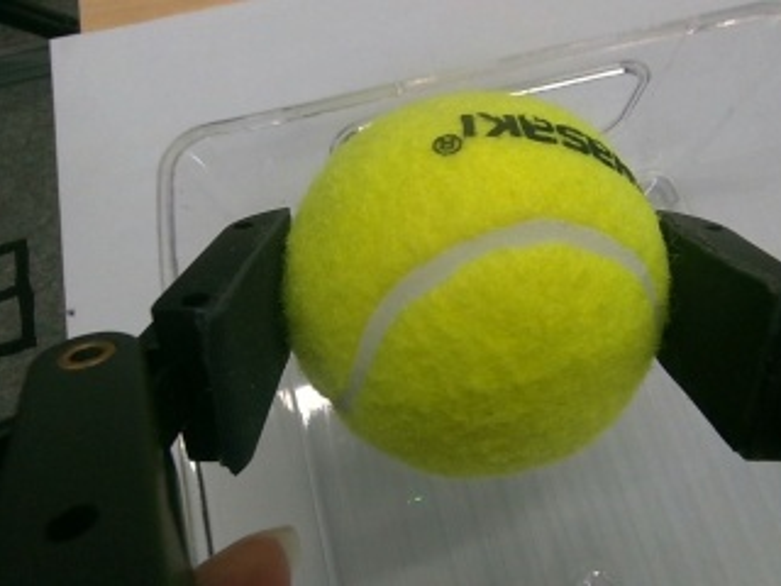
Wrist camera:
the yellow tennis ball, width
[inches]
2.1 inches
